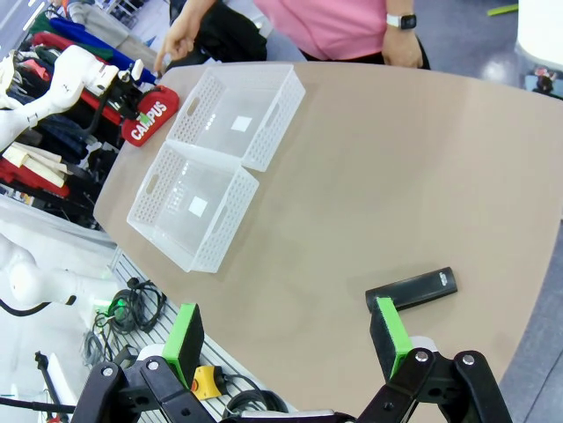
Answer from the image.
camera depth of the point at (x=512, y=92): 38.7 centimeters
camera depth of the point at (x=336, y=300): 45.3 centimeters
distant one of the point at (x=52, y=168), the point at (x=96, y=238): the point at (x=96, y=238)
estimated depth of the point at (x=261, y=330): 50.3 centimeters
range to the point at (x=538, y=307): 90.6 centimeters
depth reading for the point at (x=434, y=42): 152.4 centimeters
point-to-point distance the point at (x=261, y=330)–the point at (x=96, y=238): 223.9 centimeters
